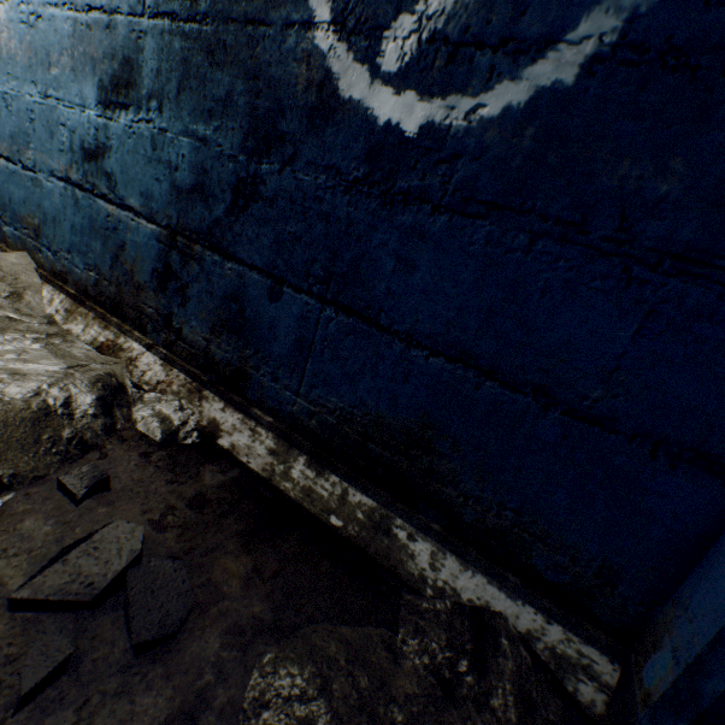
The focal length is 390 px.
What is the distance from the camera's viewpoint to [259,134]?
3.76 feet

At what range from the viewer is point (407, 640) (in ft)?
2.92

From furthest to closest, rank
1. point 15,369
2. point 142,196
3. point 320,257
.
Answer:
point 142,196 > point 15,369 > point 320,257

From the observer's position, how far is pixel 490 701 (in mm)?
752

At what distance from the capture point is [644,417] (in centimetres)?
78

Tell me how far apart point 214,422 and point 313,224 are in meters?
0.75

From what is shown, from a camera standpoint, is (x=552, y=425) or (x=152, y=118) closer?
(x=552, y=425)

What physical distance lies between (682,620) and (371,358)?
0.84 metres

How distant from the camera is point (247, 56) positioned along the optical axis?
44.4 inches

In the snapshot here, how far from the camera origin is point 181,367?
4.79ft

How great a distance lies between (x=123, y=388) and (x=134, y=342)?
0.25 m

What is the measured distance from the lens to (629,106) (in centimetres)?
73

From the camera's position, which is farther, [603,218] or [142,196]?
[142,196]

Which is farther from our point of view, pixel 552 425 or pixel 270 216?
pixel 270 216

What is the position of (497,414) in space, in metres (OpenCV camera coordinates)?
(0.32, 0.13, 0.92)

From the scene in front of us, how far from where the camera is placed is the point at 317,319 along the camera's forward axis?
3.75 feet

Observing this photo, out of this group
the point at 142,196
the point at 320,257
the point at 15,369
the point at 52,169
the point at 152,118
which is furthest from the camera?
the point at 52,169

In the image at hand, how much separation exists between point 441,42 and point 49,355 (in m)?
1.62

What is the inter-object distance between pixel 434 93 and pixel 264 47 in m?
0.56

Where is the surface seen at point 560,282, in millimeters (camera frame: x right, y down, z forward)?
(419, -169, 821)

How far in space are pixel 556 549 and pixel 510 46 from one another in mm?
1107

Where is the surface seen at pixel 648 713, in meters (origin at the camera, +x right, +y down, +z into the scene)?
(0.48, 0.59, 0.64)

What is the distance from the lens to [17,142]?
1.85m
